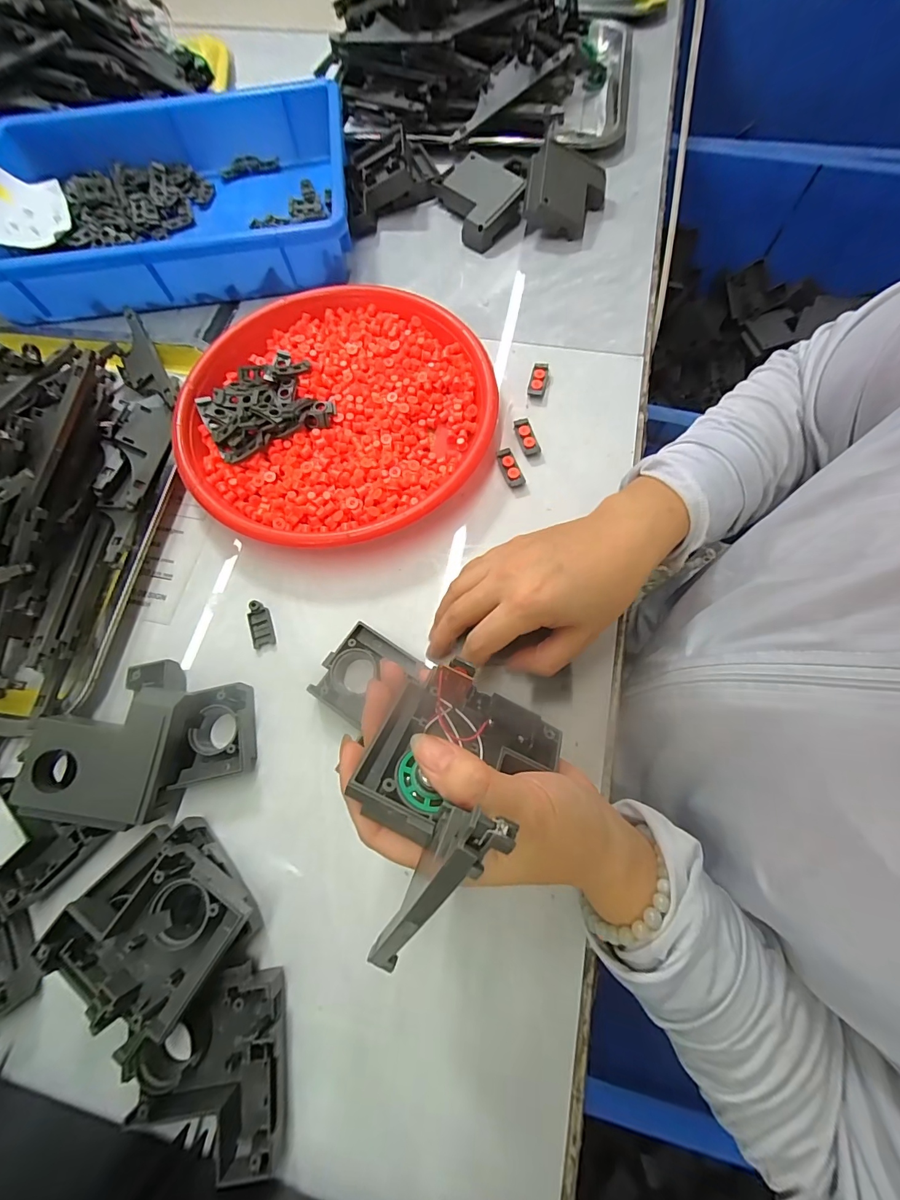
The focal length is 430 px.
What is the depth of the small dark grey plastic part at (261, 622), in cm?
31.5
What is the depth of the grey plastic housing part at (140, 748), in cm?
27.0
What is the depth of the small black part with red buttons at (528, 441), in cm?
35.8
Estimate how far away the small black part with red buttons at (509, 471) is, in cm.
34.9
